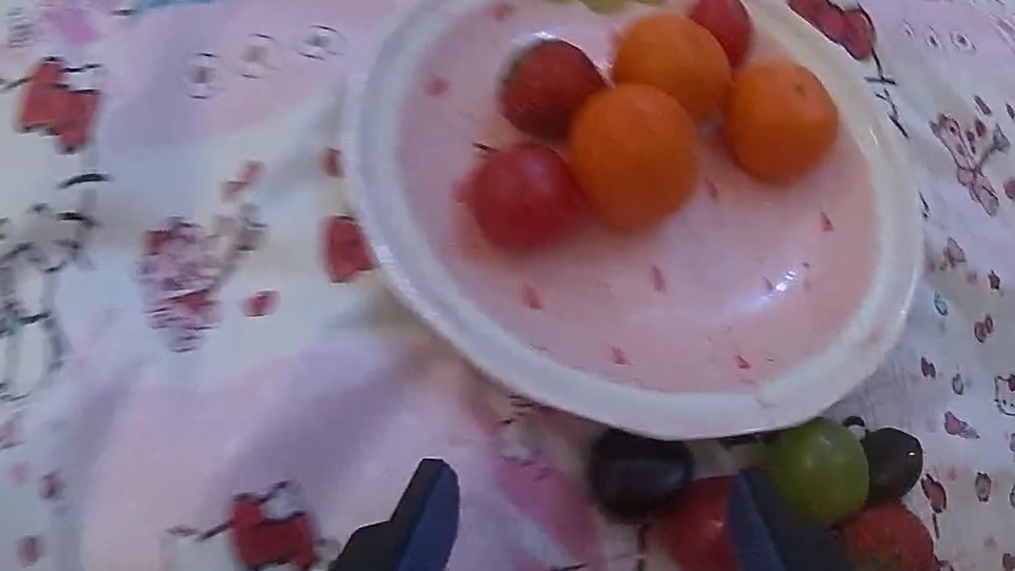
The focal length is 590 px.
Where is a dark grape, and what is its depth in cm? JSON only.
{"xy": [640, 475], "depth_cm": 14.2}
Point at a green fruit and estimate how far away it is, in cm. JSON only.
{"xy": [821, 473], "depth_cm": 14.7}
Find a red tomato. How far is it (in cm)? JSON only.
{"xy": [697, 525], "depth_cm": 14.1}
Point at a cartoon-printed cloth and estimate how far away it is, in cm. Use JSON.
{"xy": [112, 383], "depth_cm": 12.0}
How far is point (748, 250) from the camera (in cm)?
19.7
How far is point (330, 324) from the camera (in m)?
0.144
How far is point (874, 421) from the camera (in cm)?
17.8
